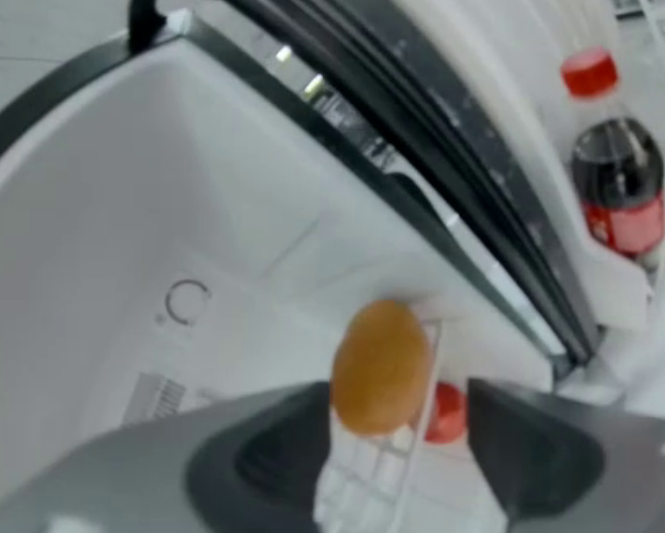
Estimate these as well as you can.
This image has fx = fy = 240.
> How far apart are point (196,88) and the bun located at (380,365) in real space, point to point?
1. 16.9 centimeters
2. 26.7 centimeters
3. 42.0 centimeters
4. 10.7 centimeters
1. 16.9 centimeters
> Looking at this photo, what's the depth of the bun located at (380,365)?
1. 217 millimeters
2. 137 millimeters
2. 137 millimeters
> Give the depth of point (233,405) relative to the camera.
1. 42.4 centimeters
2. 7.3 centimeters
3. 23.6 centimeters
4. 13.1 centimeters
2. 7.3 centimeters
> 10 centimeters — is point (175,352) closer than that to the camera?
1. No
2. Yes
1. No
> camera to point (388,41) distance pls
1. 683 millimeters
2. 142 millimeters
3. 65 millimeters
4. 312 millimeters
3. 65 millimeters
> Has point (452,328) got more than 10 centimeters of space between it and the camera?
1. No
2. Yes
2. Yes
